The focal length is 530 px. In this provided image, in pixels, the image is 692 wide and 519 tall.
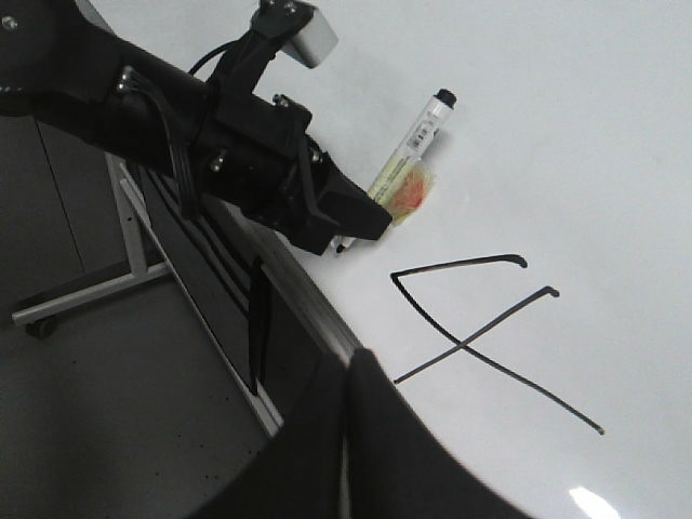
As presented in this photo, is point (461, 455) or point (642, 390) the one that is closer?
point (642, 390)

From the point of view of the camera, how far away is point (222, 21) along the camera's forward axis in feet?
1.704

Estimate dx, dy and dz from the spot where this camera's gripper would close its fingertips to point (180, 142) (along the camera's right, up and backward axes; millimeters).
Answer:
(-83, 83, -140)

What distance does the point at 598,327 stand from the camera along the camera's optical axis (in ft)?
0.963

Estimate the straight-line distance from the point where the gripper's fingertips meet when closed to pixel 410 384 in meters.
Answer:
0.226

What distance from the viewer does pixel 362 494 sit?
0.242ft

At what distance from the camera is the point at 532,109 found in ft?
1.131

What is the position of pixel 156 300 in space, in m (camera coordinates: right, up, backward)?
(-0.500, -0.133, -1.368)

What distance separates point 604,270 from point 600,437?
8.9cm

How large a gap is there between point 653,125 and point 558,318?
0.406 feet

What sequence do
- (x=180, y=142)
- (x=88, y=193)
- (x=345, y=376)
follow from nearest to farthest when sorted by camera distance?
(x=345, y=376)
(x=180, y=142)
(x=88, y=193)

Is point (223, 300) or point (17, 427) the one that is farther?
point (17, 427)

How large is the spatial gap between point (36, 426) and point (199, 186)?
114.4 centimetres

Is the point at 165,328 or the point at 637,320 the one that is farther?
the point at 165,328

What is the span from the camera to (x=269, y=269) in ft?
1.346

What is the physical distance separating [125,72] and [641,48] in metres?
0.292

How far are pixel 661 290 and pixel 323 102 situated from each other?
0.276 metres

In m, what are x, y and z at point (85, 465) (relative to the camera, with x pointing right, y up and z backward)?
(-0.552, -0.453, -1.116)

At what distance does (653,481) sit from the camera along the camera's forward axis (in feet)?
0.866

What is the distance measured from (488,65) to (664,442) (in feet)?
0.832

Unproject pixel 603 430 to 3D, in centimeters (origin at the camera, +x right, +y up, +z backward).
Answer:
(13.2, -9.5, -27.9)

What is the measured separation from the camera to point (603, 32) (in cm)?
33.6

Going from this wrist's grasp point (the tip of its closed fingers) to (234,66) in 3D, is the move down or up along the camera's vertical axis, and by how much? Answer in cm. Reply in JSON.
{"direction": "up", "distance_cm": 12.5}

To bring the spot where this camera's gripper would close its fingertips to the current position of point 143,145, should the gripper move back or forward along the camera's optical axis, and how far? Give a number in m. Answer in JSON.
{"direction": "forward", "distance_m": 0.145}

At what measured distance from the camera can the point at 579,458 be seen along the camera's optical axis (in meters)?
0.282

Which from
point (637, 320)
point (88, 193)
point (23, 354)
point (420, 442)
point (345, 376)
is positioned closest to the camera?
point (420, 442)

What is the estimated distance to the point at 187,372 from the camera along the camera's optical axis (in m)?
1.254
